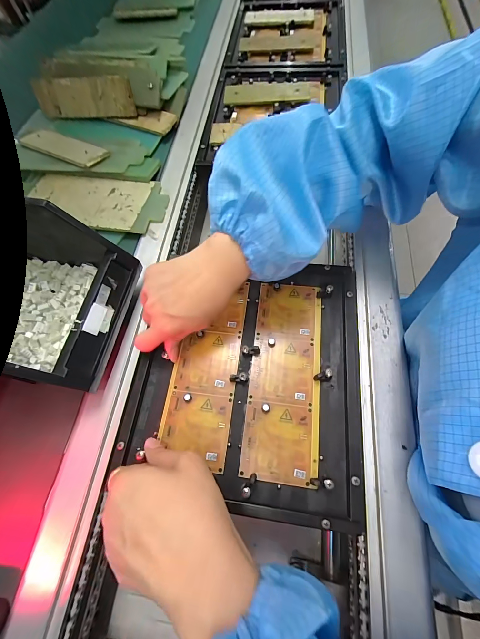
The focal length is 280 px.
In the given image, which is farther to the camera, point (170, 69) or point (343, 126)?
point (170, 69)

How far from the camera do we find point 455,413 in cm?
17.2

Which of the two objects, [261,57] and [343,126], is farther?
[261,57]

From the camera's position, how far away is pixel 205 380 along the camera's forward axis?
0.303 meters

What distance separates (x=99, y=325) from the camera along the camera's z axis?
28.2 centimetres

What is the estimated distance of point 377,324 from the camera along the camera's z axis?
1.008ft

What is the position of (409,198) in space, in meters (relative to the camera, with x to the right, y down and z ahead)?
(0.161, -0.115, 0.263)

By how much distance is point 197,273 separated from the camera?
26.0cm

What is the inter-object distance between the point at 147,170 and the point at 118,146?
75 millimetres

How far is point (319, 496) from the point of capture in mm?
252

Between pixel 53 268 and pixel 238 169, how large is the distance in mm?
261

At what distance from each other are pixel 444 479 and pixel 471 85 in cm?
25.1

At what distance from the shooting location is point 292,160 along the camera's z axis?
9.22 inches

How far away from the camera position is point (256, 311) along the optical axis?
33.1 cm

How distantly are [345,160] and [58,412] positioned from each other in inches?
14.34

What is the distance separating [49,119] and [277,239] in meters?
0.506

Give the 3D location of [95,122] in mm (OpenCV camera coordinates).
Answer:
(-244, -331, 465)

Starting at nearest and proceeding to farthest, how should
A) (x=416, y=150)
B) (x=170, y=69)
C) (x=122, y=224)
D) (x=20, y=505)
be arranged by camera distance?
(x=416, y=150), (x=20, y=505), (x=122, y=224), (x=170, y=69)

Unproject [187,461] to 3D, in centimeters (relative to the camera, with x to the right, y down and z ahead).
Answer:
(-4.0, 11.0, 21.3)

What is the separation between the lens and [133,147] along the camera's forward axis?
0.437 meters

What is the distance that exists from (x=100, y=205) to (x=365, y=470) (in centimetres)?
45.4

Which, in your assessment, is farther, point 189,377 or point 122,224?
point 122,224

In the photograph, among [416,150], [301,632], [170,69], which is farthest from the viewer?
[170,69]
